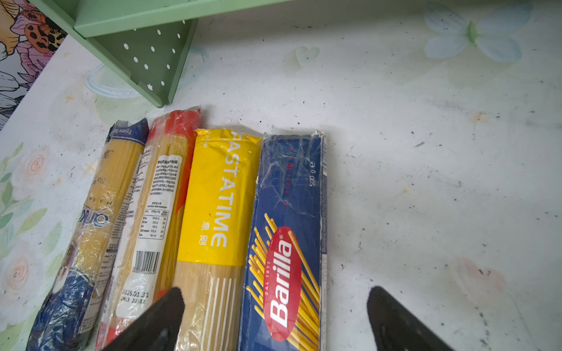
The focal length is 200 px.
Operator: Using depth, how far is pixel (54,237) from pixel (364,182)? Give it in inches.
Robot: Around 17.6 in.
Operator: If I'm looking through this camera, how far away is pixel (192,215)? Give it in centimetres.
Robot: Around 21.4 cm.
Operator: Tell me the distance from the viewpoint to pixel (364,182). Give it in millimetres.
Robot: Around 209 mm.
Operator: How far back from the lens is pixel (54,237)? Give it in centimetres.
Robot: Around 29.9 cm.
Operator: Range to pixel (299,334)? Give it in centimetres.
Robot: Around 15.2 cm.
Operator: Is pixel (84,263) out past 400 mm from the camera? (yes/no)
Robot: No.
